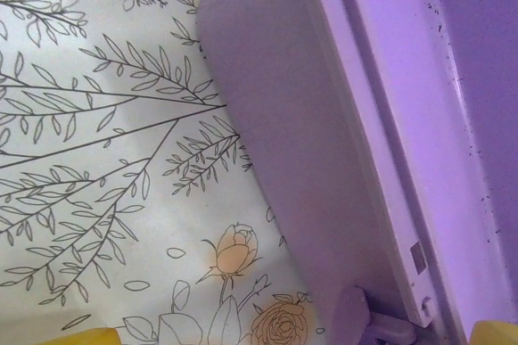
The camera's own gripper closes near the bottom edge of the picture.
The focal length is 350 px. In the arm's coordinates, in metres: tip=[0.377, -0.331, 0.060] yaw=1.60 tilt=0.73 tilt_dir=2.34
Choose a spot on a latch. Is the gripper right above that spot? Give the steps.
Latch: pixel (370, 343)
Where the gripper would land: (295, 341)
Gap right in the image ≈ 0.016 m
Gap up in the image ≈ 0.001 m
Image right, in the arm's axes = (cos(yaw), sin(yaw)) = (cos(1.60), sin(1.60)) = (-0.029, 1.000)
Image up, in the arm's axes = (-sin(yaw), cos(yaw)) = (-1.000, -0.029)
Move = gap right × image right + gap up × image up = 0.016 × (-0.029, 1.000) + 0.001 × (-1.000, -0.029) = (-0.001, 0.016) m
New position = tip + move = (0.377, -0.331) + (-0.001, 0.016) = (0.376, -0.315) m
Length of the move = √((-0.001)² + 0.016²) = 0.016 m
Lined up (within 0.02 m)? 0.016 < 0.02, so yes
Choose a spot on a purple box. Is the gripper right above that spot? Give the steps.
Purple box: pixel (464, 134)
Where the gripper would land: (295, 341)
Gap right in the image ≈ 0.141 m
Gap up in the image ≈ 0.081 m
Image right, in the arm's axes = (cos(yaw), sin(yaw)) = (cos(1.60), sin(1.60)) = (-0.029, 1.000)
Image up, in the arm's axes = (-sin(yaw), cos(yaw)) = (-1.000, -0.029)
Move = gap right × image right + gap up × image up = 0.141 × (-0.029, 1.000) + 0.081 × (-1.000, -0.029) = (-0.085, 0.139) m
New position = tip + move = (0.377, -0.331) + (-0.085, 0.139) = (0.292, -0.192) m
Length of the move = √((-0.085)² + 0.139²) = 0.163 m
Lined up (within 0.02 m)? 0.163 ≥ 0.02, so no
